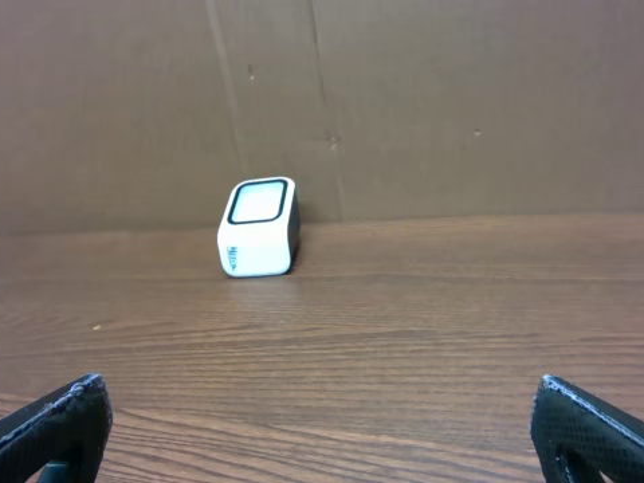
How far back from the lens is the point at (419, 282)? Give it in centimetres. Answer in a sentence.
In this image, the depth of the point at (419, 282) is roughly 48.0 centimeters.
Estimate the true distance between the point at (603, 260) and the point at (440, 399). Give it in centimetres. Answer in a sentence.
Measured point to point, the point at (603, 260) and the point at (440, 399) are 26.7 centimeters apart.
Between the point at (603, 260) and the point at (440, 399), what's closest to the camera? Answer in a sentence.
Between the point at (603, 260) and the point at (440, 399), the lens is nearest to the point at (440, 399).
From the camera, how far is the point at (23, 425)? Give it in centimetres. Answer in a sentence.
The z-distance from the camera to the point at (23, 425) is 6.9 centimeters.
